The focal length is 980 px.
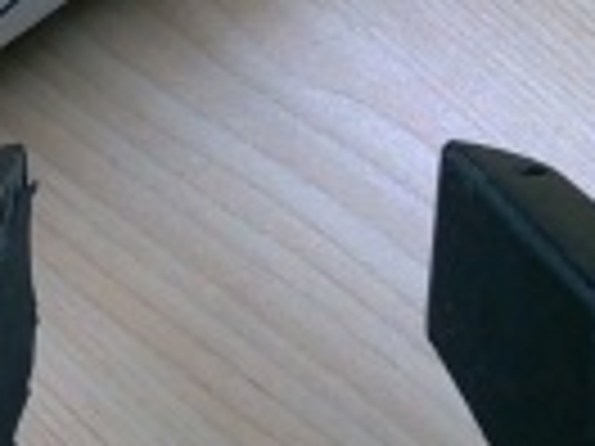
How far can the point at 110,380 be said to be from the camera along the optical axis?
198 millimetres

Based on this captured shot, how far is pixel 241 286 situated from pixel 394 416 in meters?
0.040

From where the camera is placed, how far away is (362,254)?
0.213 metres

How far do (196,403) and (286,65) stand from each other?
0.076m

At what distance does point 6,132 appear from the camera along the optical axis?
20.4 centimetres

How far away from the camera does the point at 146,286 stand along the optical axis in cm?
20.3

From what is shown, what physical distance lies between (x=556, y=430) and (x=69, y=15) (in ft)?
0.525

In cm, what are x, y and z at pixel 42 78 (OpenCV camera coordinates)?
(-5.6, -3.2, 20.9)

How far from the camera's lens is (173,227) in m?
0.207

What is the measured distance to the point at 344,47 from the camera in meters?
0.223

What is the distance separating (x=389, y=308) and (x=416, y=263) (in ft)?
0.038

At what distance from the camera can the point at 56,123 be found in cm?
20.7

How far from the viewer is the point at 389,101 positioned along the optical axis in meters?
0.222

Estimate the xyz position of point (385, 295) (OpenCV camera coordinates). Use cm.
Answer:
(1.7, 1.5, 21.2)

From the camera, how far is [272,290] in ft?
0.682

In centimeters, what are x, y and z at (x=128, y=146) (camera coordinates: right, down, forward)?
(-3.7, -1.7, 20.9)

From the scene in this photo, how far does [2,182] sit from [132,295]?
10.9cm
